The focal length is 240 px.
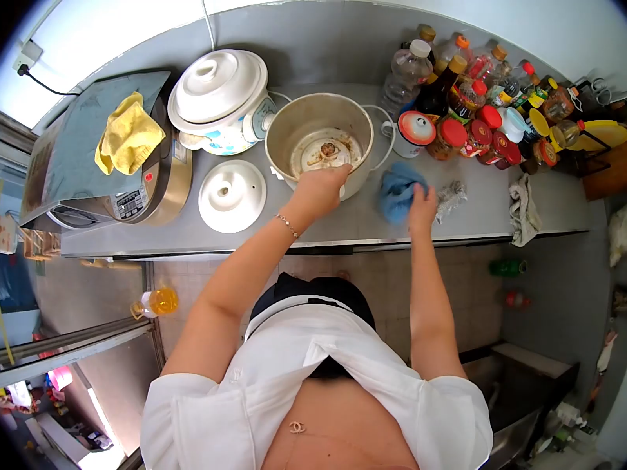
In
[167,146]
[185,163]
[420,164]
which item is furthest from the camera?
[420,164]

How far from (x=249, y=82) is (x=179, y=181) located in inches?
10.49

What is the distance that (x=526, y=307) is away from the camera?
1051 mm

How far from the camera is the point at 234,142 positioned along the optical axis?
0.506 meters

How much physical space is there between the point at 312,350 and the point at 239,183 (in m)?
0.423

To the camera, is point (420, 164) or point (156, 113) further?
point (420, 164)

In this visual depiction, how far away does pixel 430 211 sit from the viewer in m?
0.420

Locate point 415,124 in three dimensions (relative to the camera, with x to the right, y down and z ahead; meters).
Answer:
(0.229, -0.254, 0.475)

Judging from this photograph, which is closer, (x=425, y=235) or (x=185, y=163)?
(x=425, y=235)

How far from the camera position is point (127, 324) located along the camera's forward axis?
1.082 m

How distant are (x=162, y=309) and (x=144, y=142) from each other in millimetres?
1276

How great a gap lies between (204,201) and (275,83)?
0.387 m

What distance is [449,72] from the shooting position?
378mm

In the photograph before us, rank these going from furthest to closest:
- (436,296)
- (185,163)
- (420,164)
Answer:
(420,164), (185,163), (436,296)

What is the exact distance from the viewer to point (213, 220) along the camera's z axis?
561mm

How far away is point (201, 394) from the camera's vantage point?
16.5 cm

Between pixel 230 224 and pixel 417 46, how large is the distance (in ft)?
1.862

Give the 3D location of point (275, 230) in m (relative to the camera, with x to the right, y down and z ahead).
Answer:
(-0.054, -0.006, 0.343)

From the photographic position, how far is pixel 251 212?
1.804 feet

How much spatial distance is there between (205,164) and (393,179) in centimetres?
47.2

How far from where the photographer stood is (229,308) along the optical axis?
31.7 cm

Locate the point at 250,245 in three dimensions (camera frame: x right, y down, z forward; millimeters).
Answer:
(-89, 15, 334)

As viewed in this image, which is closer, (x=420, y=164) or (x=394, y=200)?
(x=394, y=200)
